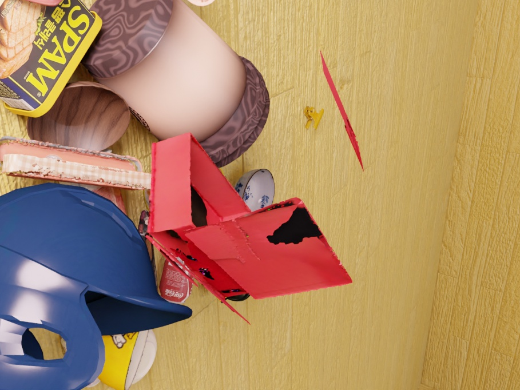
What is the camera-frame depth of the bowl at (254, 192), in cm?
99.1
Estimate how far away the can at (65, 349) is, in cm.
74.0
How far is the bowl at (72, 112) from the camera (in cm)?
61.7
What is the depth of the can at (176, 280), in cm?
86.1
